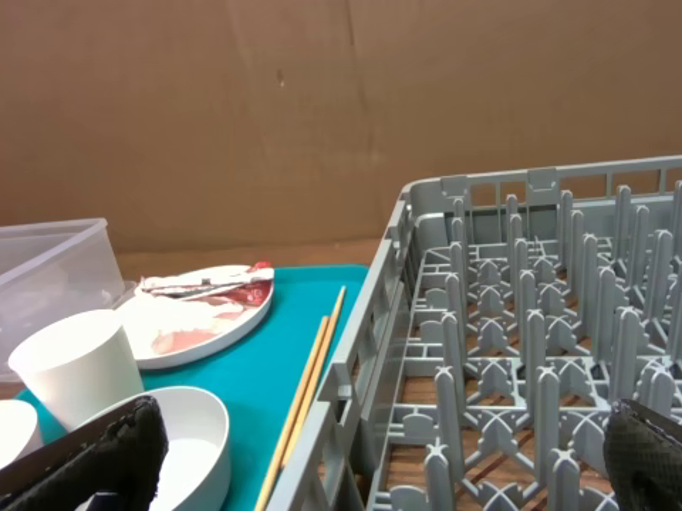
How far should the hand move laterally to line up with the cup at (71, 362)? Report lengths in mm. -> left: 219 mm
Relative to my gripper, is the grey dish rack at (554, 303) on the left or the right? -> right
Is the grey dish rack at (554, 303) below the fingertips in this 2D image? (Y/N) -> N
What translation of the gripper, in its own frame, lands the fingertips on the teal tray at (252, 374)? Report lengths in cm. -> left: 11.8 cm, then down: 19.8 cm, then forward: 25.8 cm
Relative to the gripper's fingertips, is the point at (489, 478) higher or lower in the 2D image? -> lower
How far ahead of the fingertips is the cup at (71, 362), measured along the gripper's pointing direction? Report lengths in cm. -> 18.6 cm
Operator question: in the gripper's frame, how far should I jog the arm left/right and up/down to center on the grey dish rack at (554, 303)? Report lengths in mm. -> right: 149 mm, then down: 136 mm
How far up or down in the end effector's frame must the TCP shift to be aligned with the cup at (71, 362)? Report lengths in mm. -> down: 131 mm
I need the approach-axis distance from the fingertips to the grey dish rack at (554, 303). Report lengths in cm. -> 27.9 cm
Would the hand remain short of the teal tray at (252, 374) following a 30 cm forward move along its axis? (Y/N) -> N
